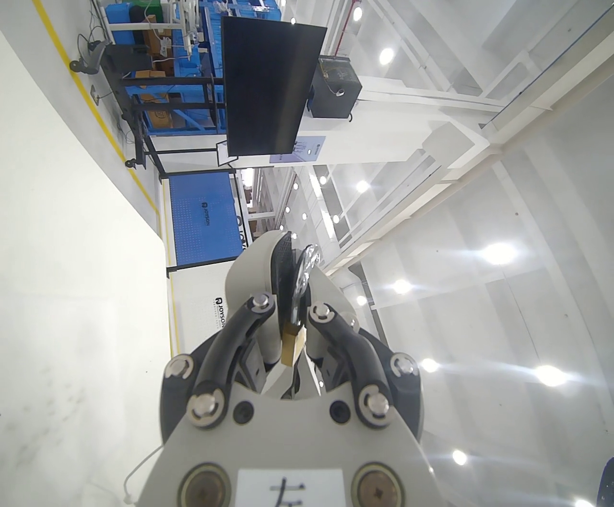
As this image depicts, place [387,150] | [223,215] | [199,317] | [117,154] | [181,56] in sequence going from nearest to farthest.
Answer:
1. [117,154]
2. [181,56]
3. [199,317]
4. [223,215]
5. [387,150]

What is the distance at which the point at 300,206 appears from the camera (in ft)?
29.840

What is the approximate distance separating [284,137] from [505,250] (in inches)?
223.02

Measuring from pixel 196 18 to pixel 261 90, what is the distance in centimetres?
136.6

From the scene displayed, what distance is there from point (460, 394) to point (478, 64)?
8451mm

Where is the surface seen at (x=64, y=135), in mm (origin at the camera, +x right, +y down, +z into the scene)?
(-296, -150, 266)

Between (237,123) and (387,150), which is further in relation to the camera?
(387,150)

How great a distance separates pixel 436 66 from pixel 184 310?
7.955 m

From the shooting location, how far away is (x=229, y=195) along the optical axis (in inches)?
141.98

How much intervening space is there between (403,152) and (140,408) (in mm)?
5336

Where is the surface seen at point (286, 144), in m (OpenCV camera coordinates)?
(-0.142, -1.341, 2.801)

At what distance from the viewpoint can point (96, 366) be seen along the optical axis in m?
0.275

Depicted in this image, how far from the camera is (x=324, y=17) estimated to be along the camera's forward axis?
7.459 metres

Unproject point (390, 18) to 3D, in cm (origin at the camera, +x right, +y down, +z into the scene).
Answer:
(270.0, -684.5, 618.6)

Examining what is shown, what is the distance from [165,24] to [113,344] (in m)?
3.132

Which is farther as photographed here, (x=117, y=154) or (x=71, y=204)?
(x=117, y=154)

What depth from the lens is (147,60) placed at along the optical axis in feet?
5.573

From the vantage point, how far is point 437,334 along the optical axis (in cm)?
671.1

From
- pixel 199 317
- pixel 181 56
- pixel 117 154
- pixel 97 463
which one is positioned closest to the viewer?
pixel 97 463

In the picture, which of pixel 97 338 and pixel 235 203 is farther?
pixel 235 203

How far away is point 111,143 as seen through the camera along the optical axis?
189.7cm

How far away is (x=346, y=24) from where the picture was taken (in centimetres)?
748.3

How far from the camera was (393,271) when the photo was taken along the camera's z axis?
315.43 inches
